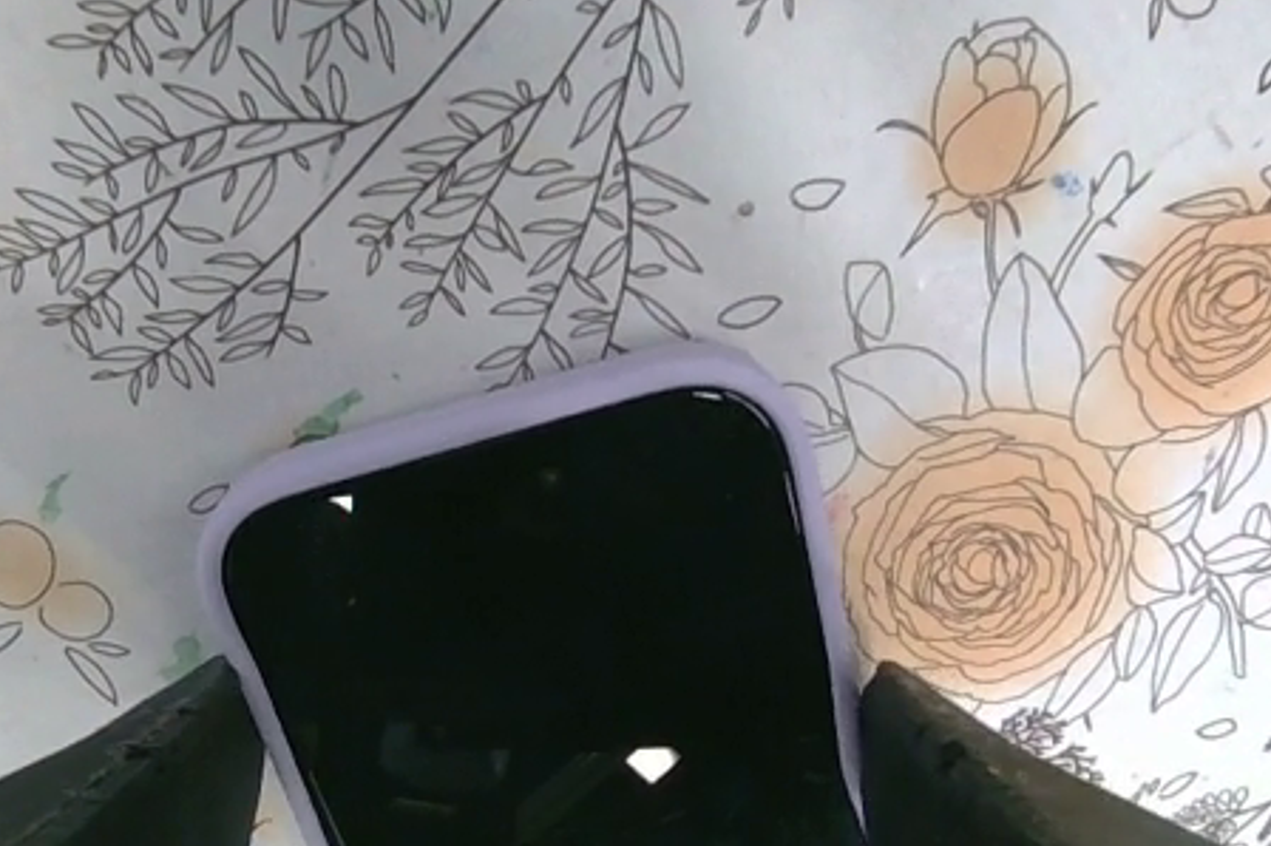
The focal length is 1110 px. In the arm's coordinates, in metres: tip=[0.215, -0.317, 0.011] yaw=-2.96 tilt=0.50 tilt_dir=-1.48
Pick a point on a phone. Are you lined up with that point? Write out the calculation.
Phone: at (531, 620)
Where the gripper would land: (557, 681)
Gap right in the picture ~ -0.004 m
Gap up in the picture ~ 0.013 m
Picture right, in the arm's axes = (cos(yaw), sin(yaw)) = (cos(-2.96), sin(-2.96)) = (-0.984, -0.181)
Picture up, in the arm's axes = (-sin(yaw), cos(yaw)) = (0.181, -0.984)
Move = gap right * picture right + gap up * picture up = -0.004 * (-0.984, -0.181) + 0.013 * (0.181, -0.984) = (0.006, -0.012) m
Goal = tip + move = (0.215, -0.317) + (0.006, -0.012) = (0.221, -0.329) m
Distance to move = sqrt(0.006**2 + (-0.012)**2) = 0.013 m
Lined up (within 0.02 m)? 0.013 < 0.02, so yes
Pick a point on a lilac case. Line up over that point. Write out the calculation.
Lilac case: at (469, 421)
Where the gripper would land: (557, 681)
Gap right in the picture ~ -0.011 m
Gap up in the picture ~ 0.037 m
Picture right, in the arm's axes = (cos(yaw), sin(yaw)) = (cos(-2.96), sin(-2.96)) = (-0.984, -0.181)
Picture up, in the arm's axes = (-sin(yaw), cos(yaw)) = (0.181, -0.984)
Move = gap right * picture right + gap up * picture up = -0.011 * (-0.984, -0.181) + 0.037 * (0.181, -0.984) = (0.018, -0.034) m
Goal = tip + move = (0.215, -0.317) + (0.018, -0.034) = (0.233, -0.351) m
Distance to move = sqrt(0.018**2 + (-0.034)**2) = 0.038 m
Lined up before moving (within 0.02 m)? 0.038 >= 0.02, so no
